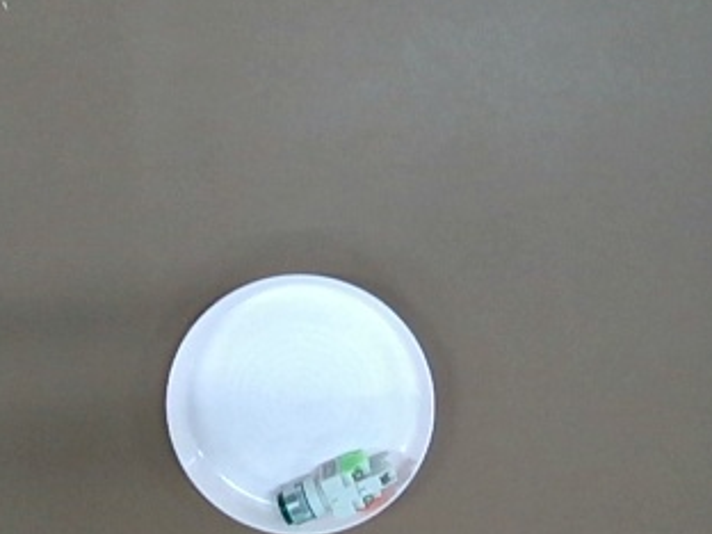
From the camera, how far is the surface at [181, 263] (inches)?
~24 in

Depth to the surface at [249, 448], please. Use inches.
~24 in

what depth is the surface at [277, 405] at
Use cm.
~62 cm

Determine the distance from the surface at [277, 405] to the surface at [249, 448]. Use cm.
~4 cm

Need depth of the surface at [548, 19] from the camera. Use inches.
~23 in

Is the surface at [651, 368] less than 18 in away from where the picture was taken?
no

